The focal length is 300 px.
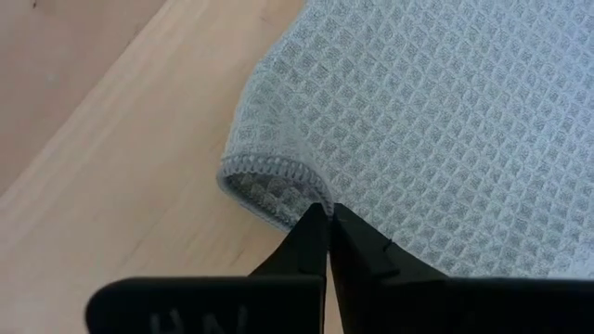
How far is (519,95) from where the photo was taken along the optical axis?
0.440 ft

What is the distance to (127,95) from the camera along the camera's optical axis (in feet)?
0.358

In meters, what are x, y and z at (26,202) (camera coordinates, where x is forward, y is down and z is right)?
(0.105, 0.012, -0.096)

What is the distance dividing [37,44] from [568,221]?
0.228 meters

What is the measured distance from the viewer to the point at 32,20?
10.4 centimetres

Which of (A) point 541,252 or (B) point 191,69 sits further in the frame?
(A) point 541,252

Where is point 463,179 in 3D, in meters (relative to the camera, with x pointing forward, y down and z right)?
(0.129, 0.004, 0.071)

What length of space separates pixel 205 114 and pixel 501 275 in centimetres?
14.3

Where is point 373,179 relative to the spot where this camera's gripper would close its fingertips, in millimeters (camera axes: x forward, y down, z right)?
(12, -15, 20)

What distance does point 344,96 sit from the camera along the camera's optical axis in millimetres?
119

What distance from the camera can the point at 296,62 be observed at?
11.5 cm

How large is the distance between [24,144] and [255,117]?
3.21 inches

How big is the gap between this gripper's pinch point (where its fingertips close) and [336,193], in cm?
1.4

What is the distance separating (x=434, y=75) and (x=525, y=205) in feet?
0.236

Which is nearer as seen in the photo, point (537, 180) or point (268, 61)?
point (268, 61)

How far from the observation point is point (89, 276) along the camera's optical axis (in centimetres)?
10.9

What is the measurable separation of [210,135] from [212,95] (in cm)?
1.5

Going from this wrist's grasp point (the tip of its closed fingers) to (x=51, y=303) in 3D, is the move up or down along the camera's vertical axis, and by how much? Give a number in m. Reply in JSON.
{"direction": "down", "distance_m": 0.029}

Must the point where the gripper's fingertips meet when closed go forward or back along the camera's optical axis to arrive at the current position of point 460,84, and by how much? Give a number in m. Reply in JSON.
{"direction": "forward", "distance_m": 0.021}

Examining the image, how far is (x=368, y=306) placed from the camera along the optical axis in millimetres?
63

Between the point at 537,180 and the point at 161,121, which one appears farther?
the point at 537,180

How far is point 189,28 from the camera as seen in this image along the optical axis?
112mm

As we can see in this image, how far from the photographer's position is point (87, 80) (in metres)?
0.107

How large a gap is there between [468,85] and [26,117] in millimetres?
173

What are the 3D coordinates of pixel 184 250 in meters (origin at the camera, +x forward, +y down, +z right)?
(0.114, 0.031, -0.044)
